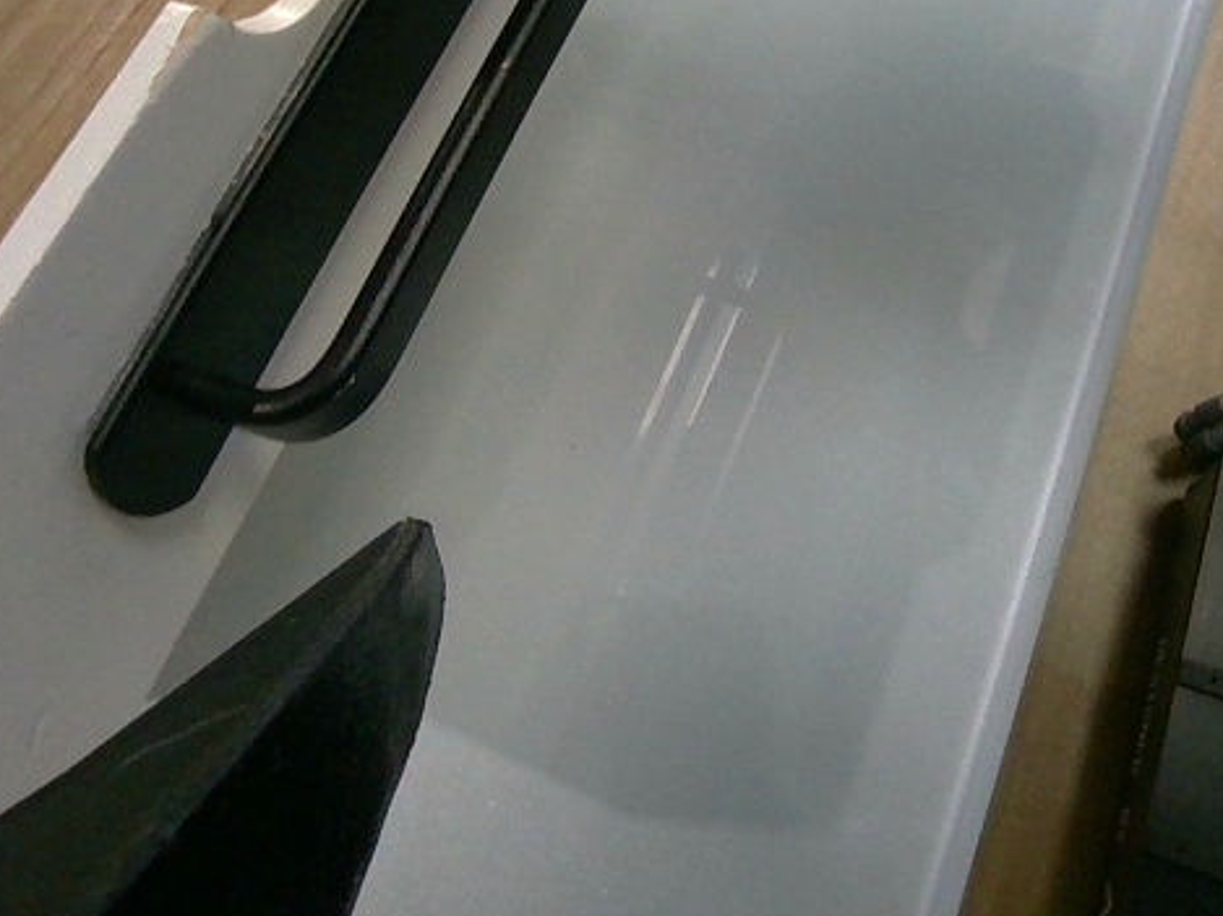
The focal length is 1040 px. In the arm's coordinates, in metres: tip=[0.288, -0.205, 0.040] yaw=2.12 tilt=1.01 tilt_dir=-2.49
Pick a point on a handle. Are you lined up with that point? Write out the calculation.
Handle: pixel (366, 173)
Where the gripper would land if it went straight down: (893, 773)
Offset right in the picture ≈ -0.098 m
Offset up in the picture ≈ 0.099 m
Picture right, in the arm's axes = (cos(yaw), sin(yaw)) = (cos(2.12), sin(2.12)) = (-0.522, 0.853)
Picture up, in the arm's axes = (-sin(yaw), cos(yaw)) = (-0.853, -0.522)
Move = offset right × picture right + offset up × picture up = -0.098 × (-0.522, 0.853) + 0.099 × (-0.853, -0.522) = (-0.033, -0.135) m
Target = tip + move = (0.288, -0.205) + (-0.033, -0.135) = (0.255, -0.340) m
Distance to move = √((-0.033)² + (-0.135)²) = 0.139 m
Lined up (within 0.02 m)? 0.139 ≥ 0.02, so no
